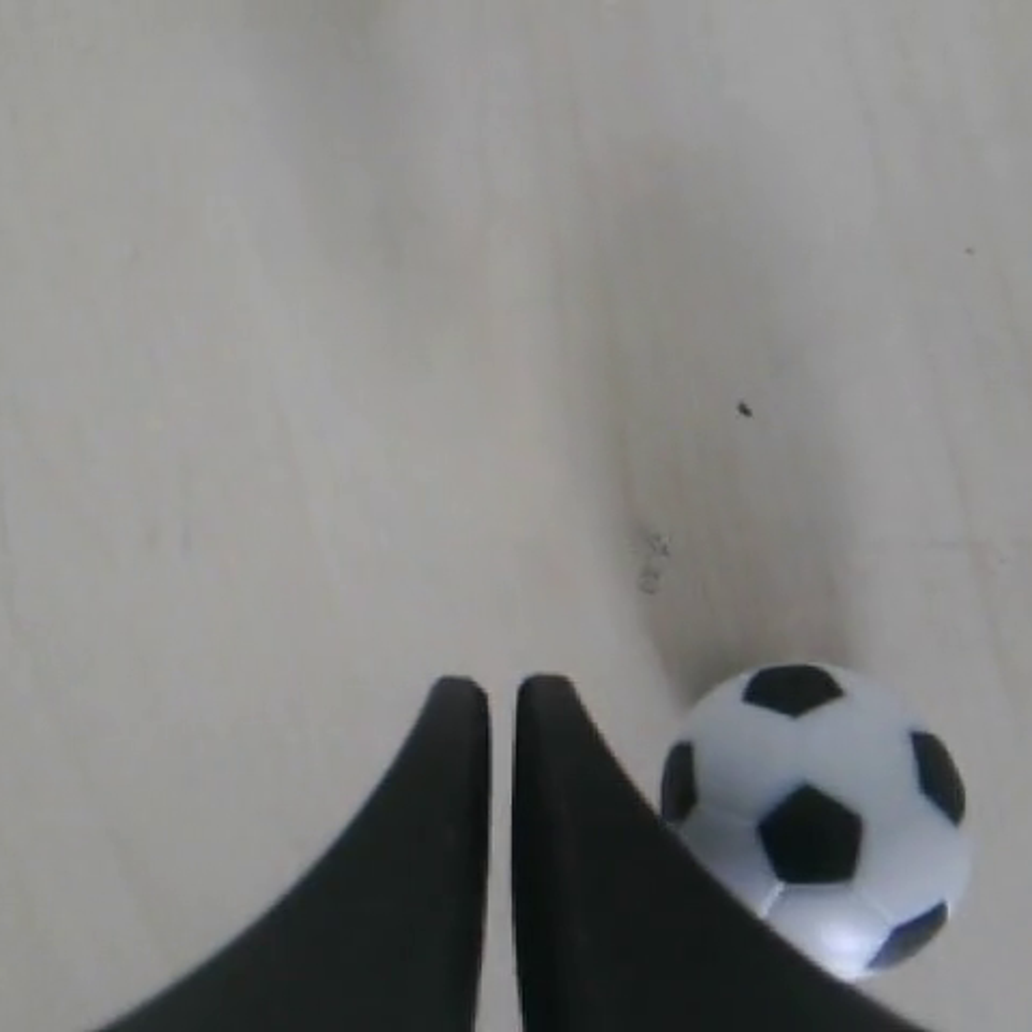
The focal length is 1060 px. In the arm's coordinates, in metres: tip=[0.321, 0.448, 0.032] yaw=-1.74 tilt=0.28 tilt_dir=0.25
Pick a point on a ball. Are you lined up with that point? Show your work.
Ball: at (809, 794)
Where the gripper would land: (521, 688)
Offset right in the picture ≈ 0.032 m
Offset up in the picture ≈ 0.000 m
Picture right, in the arm's axes = (cos(yaw), sin(yaw)) = (cos(-1.74), sin(-1.74)) = (-0.168, -0.986)
Picture up, in the arm's axes = (-sin(yaw), cos(yaw)) = (0.986, -0.168)
Move = offset right × picture right + offset up × picture up = 0.032 × (-0.168, -0.986) + 0.000 × (0.986, -0.168) = (-0.005, -0.032) m
New position = tip + move = (0.321, 0.448) + (-0.005, -0.032) = (0.316, 0.416) m
Length of the move = √((-0.005)² + (-0.032)²) = 0.032 m
Lined up (within 0.02 m)? 0.032 ≥ 0.02, so no
